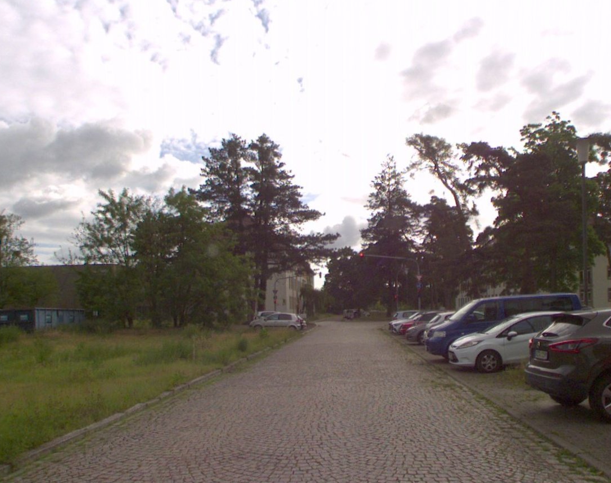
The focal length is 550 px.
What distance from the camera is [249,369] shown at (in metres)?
15.9

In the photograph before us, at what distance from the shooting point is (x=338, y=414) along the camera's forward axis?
777cm

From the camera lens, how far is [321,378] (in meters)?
12.5

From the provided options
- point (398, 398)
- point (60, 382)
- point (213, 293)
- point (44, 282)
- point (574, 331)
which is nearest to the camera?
point (574, 331)

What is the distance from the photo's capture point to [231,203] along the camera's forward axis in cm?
6095

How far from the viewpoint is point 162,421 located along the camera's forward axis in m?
8.03

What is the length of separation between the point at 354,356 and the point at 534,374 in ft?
35.7

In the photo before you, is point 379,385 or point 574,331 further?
point 379,385

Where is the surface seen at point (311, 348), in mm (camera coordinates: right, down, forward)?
(285, 4562, 23113)

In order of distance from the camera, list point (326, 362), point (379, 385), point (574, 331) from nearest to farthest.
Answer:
point (574, 331) → point (379, 385) → point (326, 362)

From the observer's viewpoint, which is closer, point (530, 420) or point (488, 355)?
point (530, 420)

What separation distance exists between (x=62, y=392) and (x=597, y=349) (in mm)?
8842

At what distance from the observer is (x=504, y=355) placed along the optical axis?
13.3 meters

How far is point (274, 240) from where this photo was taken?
207ft

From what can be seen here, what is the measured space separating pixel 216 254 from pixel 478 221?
1174 inches

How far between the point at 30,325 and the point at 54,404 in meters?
26.7

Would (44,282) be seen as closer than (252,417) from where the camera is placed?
No

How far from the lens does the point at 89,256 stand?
41.3 metres

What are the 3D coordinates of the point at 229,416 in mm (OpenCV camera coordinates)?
(-1145, 2643, 8133)

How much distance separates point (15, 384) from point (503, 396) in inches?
420

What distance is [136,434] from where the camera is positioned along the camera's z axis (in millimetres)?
7122

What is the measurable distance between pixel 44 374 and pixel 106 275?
2458cm

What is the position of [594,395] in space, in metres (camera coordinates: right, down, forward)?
(3.93, 2.04, 7.00)
